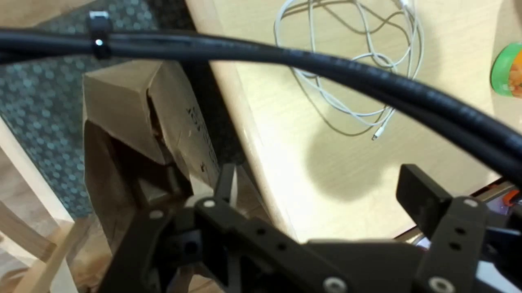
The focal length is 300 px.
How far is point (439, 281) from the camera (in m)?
0.070
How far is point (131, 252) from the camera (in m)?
0.089
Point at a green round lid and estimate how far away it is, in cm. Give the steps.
Location: (506, 57)
Opposite edges: (499, 93), (510, 44)
Size in the image = sqrt((510 - 499)^2 + (93 - 44)^2) = 50 px
Actual size: about 7.8 cm
Distance from the camera = focal length * actual size / size in the image = 300 * 7.8 / 50 = 46.8 cm
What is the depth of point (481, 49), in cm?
47.4
